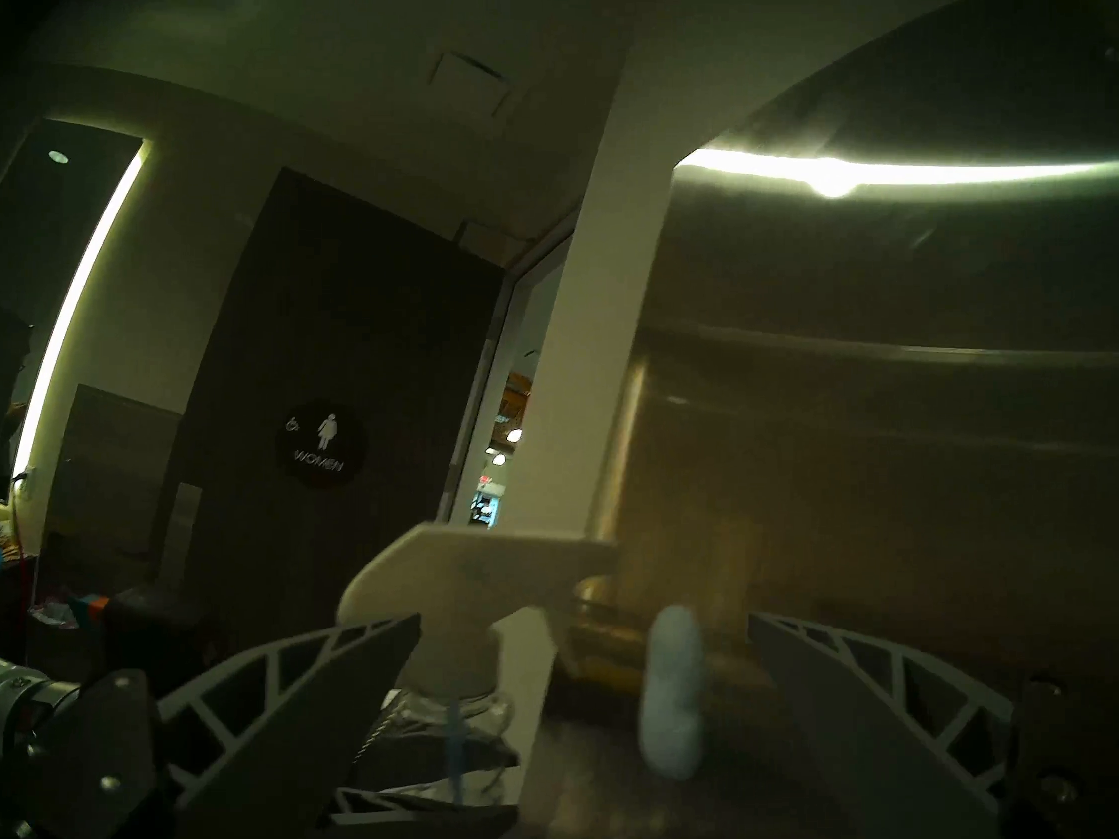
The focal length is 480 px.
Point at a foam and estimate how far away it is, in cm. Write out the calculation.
Pixel: (673, 696)
Edges: (668, 778), (675, 604)
Span in pixels = sqrt((675 - 668)^2 + (778 - 604)^2) = 174 px
Physical span ≈ 7.0 cm
Distance = focal length * physical span / span in pixels = 480 * 7.0 / 174 = 19.3 cm
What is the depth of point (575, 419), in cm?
46.4
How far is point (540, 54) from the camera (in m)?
1.237
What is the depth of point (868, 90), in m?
0.180
